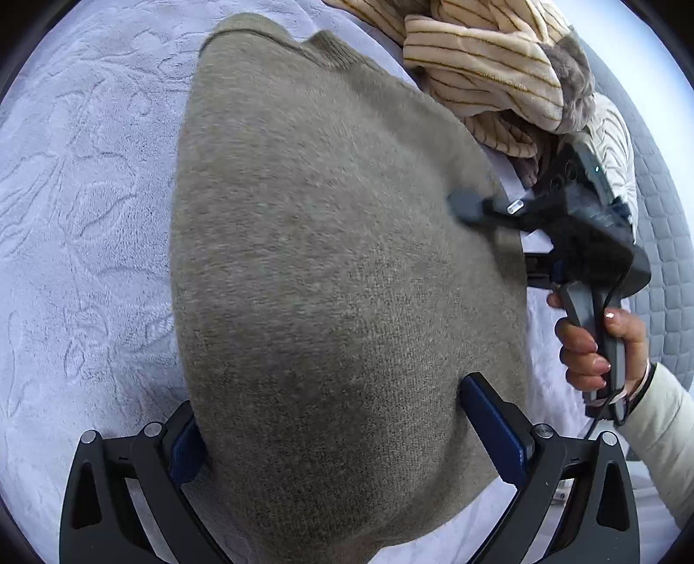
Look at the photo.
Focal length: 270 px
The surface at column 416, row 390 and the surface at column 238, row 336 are 0.06 m apart.
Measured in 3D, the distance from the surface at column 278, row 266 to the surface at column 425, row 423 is 0.08 m.
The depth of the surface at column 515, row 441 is 0.06 m.
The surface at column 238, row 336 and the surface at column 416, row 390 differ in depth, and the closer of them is the surface at column 238, row 336.
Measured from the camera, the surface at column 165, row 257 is 0.08 m away.
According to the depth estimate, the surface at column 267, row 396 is 0.06 m from the camera.
